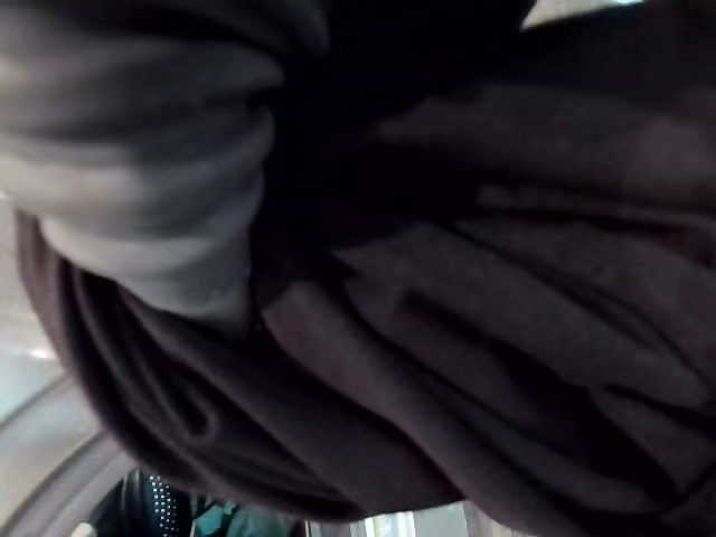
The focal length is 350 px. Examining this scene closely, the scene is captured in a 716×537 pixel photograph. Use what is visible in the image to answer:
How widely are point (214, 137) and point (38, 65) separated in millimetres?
24

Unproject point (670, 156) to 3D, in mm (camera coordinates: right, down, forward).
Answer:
(83, -34, 90)

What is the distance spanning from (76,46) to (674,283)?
0.413 feet

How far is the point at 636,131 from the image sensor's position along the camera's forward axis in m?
0.091

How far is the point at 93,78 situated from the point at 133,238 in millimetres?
27

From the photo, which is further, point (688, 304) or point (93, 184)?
point (688, 304)

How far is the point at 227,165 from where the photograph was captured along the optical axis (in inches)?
2.58

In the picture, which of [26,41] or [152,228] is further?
[152,228]

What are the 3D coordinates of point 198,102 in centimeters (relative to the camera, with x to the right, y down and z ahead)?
(-2.4, -3.0, 5.6)

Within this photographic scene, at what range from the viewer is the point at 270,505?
87 mm

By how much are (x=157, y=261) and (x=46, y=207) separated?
0.019 metres

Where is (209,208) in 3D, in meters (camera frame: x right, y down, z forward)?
(-0.028, -0.016, 0.069)

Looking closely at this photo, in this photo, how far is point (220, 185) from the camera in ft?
0.219

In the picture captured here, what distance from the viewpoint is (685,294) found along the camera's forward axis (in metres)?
0.085

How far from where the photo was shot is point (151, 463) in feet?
0.271

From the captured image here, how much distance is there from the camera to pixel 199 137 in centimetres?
6.0

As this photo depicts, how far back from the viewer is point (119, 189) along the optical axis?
0.058 meters

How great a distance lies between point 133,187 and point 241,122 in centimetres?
2.2

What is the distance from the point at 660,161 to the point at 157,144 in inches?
4.58

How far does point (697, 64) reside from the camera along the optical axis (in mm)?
94

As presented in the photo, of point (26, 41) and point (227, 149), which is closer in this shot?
point (26, 41)
